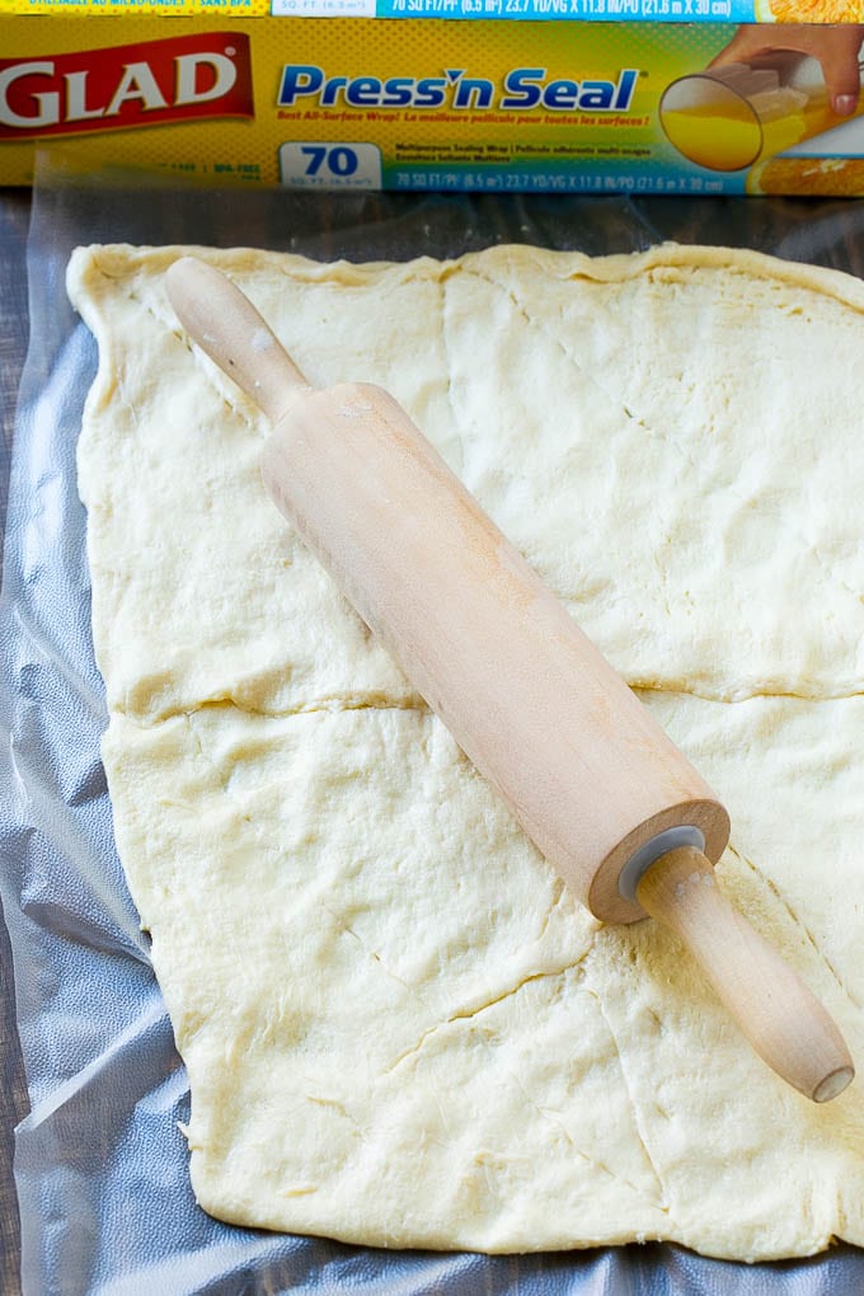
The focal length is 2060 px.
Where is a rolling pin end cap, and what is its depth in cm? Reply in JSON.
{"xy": [654, 854], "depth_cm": 64.0}
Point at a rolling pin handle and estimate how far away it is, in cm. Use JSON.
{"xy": [747, 976], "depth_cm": 61.7}
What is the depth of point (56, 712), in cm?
74.6
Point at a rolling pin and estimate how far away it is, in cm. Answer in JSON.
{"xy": [510, 671], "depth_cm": 65.5}
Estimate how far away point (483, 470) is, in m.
0.774
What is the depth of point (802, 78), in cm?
81.9
